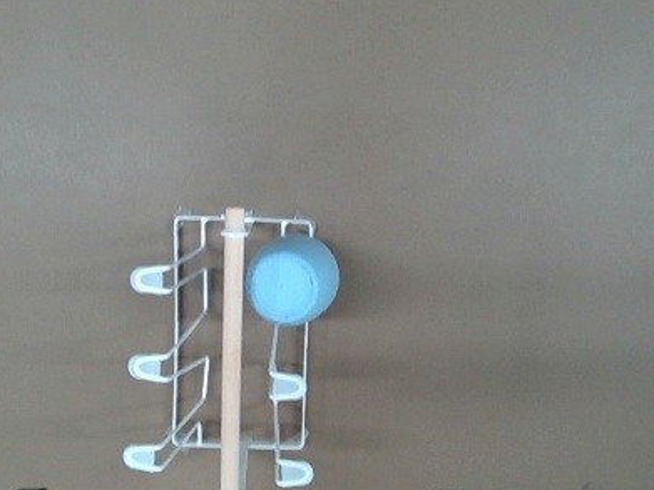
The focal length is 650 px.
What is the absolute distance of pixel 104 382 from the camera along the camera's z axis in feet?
2.081

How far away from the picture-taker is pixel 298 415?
65.2cm

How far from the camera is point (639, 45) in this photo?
0.651 m

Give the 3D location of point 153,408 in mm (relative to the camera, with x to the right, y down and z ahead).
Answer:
(-177, 167, 640)

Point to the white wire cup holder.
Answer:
(231, 363)

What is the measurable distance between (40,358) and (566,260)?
1.755ft

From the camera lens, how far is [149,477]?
0.645 meters

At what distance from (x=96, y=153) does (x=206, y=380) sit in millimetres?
248

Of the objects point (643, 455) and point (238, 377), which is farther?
point (643, 455)

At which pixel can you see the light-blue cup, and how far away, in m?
(293, 283), 0.474 m

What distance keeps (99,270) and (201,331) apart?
0.386 feet

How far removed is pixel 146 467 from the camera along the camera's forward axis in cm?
48.7

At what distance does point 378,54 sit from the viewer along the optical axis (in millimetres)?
632

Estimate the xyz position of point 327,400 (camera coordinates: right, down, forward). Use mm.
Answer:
(-1, 159, 654)

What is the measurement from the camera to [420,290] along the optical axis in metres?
0.653

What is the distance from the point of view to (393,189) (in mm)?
643

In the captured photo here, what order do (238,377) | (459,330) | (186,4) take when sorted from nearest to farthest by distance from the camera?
(238,377)
(186,4)
(459,330)

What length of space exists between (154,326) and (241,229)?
22.7 centimetres
